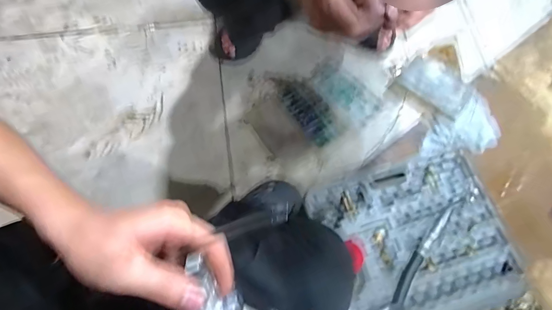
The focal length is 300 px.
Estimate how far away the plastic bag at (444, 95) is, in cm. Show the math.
Edges: (439, 47), (470, 152)
Physical size ≈ 31.4 cm
Apparent size = sqrt((470 - 439)^2 + (152 - 47)^2) = 109 px
Distance from the camera = focal length * physical size / apparent size = 300 * 31.4 / 109 = 86.4 cm
